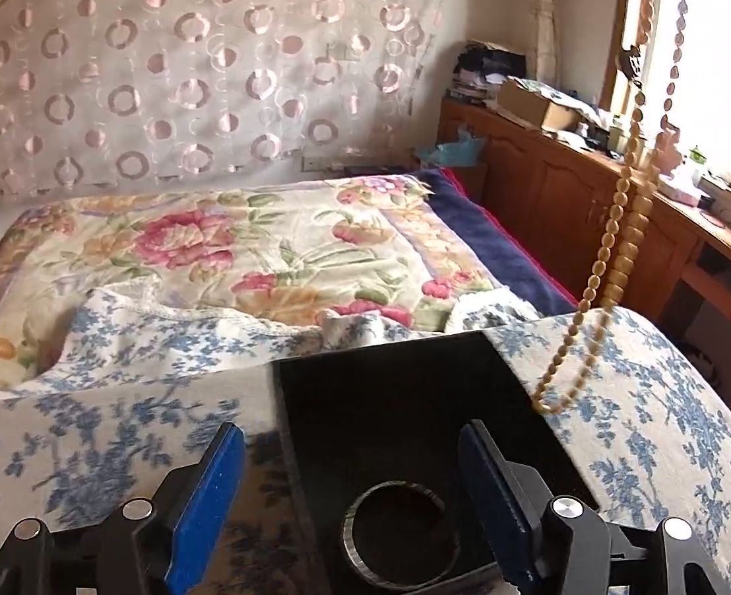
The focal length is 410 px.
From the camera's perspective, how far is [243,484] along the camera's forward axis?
198 mm

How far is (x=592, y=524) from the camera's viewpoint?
0.061 meters

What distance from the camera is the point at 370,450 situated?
22.5 cm

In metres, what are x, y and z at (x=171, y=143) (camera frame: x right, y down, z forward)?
(-0.893, -0.733, 1.649)

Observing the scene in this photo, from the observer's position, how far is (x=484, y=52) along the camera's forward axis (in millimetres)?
1721

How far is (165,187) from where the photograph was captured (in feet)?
5.751

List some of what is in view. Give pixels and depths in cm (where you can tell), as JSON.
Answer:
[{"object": "blue-flowered cloth", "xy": [90, 457], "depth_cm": 19.1}, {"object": "long cream bead necklace", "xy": [628, 220]}, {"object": "flowered bedspread", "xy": [233, 244], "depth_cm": 95.7}, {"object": "silver bangle", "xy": [398, 580]}, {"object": "black velvet tray", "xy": [386, 391], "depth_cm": 22.7}]

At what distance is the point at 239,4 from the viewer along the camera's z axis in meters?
1.392

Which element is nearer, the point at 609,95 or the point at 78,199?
the point at 78,199

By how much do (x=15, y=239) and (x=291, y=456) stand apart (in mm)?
1184

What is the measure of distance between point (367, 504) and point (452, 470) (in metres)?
0.056

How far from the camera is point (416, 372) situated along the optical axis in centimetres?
22.8

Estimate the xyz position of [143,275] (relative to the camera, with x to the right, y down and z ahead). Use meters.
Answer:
(-0.501, -0.058, 0.822)

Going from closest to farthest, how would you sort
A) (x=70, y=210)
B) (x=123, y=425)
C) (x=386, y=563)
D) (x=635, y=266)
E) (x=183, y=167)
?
(x=386, y=563)
(x=123, y=425)
(x=70, y=210)
(x=635, y=266)
(x=183, y=167)

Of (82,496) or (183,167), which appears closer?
(82,496)

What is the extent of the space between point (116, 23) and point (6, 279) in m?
1.285

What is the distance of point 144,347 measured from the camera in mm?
598

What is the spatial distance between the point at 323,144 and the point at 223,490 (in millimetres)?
2035
